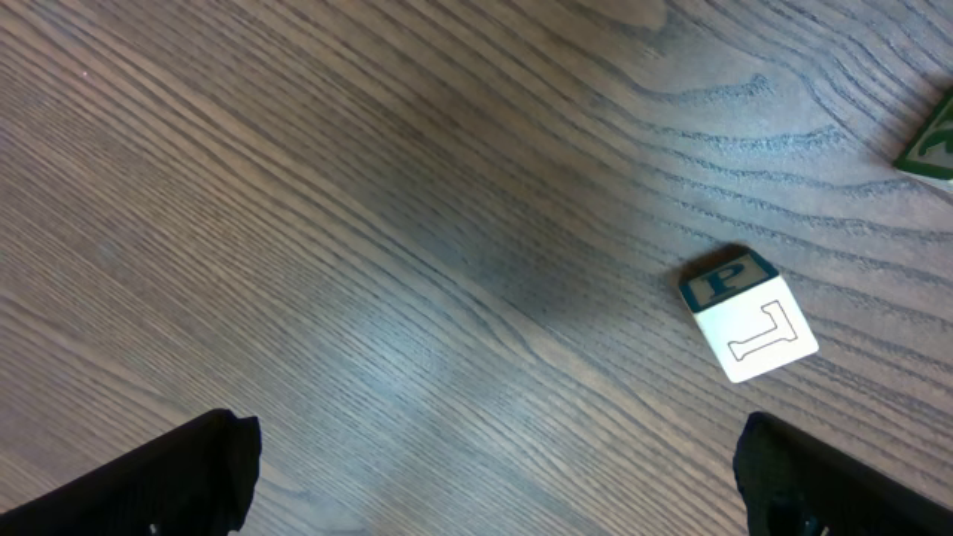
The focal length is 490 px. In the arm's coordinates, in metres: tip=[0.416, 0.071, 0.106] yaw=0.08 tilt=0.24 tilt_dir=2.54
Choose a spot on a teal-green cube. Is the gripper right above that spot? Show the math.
Teal-green cube: at (925, 161)
Spot straight below the gripper: (525, 271)
Error right in the image ~ 0.122 m
Error up in the image ~ 0.048 m
Image right, in the arm's axes = (cos(yaw), sin(yaw)) = (cos(0.08), sin(0.08)) = (0.997, 0.080)
Image up, in the arm's axes = (-sin(yaw), cos(yaw)) = (-0.080, 0.997)
Move = error right * image right + error up * image up = 0.122 * (0.997, 0.080) + 0.048 * (-0.080, 0.997) = (0.118, 0.058) m
Target = tip + move = (0.416, 0.071) + (0.118, 0.058) = (0.534, 0.129) m
Length of the move = sqrt(0.118**2 + 0.058**2) = 0.131 m
Lined up (within 0.02 m)? 0.131 >= 0.02, so no
